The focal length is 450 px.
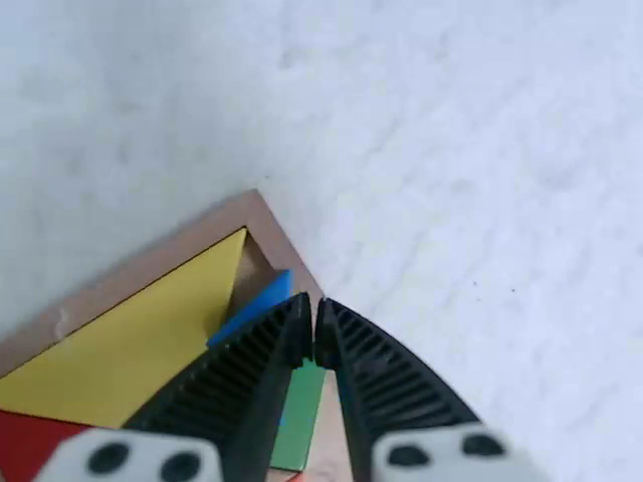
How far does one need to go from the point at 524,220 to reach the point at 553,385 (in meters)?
0.064

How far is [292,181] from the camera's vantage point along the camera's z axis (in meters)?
0.160

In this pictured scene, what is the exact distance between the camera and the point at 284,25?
0.161 metres

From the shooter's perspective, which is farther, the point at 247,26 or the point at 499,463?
the point at 247,26

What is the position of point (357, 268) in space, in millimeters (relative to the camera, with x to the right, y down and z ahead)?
(9, 10, 163)

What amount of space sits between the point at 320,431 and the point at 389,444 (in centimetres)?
9.0

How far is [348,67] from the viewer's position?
165 millimetres

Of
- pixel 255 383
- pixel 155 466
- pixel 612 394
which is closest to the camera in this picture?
pixel 155 466

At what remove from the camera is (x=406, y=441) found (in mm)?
75

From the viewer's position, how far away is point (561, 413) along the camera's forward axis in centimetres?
17.5

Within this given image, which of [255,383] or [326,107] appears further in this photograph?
[326,107]

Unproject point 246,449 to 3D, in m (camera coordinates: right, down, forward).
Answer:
(-0.016, 0.038, 0.084)

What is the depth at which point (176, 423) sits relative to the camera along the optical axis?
0.082m

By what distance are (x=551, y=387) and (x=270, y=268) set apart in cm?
11.7

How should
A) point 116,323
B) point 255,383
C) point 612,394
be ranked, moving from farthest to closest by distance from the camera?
1. point 612,394
2. point 116,323
3. point 255,383

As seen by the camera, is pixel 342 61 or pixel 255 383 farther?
pixel 342 61

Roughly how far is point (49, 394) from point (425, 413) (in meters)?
0.115

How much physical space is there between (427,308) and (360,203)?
4.6 cm

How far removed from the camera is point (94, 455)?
7.1cm

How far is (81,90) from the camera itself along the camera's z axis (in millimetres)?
148

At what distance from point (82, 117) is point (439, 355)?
14.8 centimetres

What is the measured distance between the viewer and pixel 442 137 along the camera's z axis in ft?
0.560

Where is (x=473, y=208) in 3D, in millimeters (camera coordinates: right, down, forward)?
(54, -13, 172)
